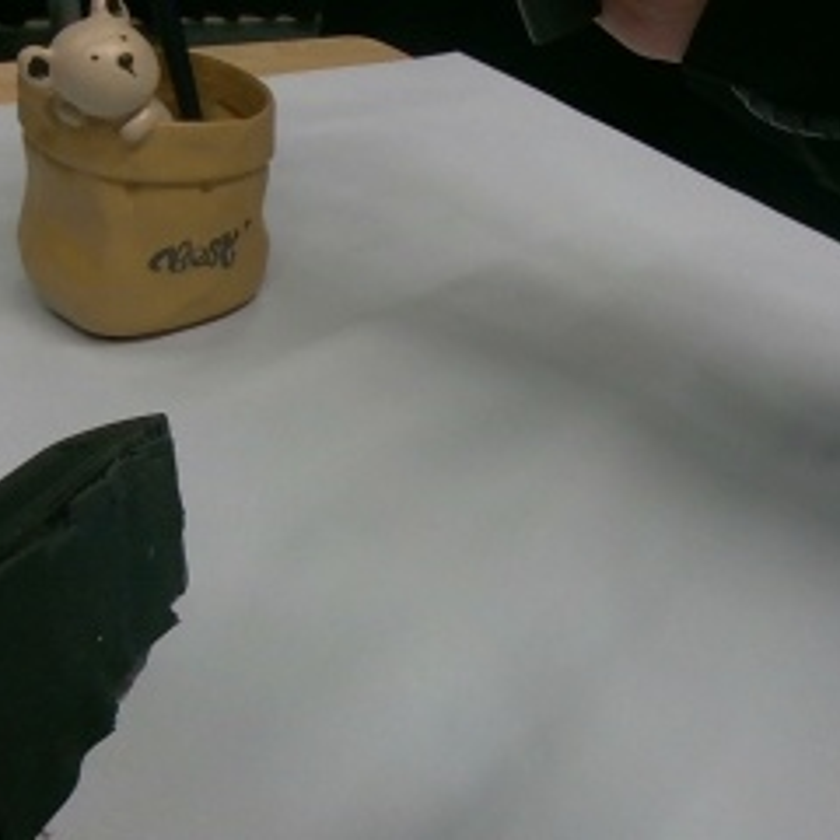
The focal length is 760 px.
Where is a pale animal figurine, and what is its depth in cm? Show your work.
Location: (99, 71)
Edge pixels: (57, 112), (152, 47)
Apparent span = √((152 - 57)² + (112 - 47)²) = 115 px
Actual span ≈ 3.3 cm
Distance = focal length × actual span / apparent span = 760 × 3.3 / 115 = 21.8 cm
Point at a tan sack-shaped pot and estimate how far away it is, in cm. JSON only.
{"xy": [141, 215], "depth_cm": 23.3}
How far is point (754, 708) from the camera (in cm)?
21.3
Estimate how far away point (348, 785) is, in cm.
17.0
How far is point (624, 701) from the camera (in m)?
0.204
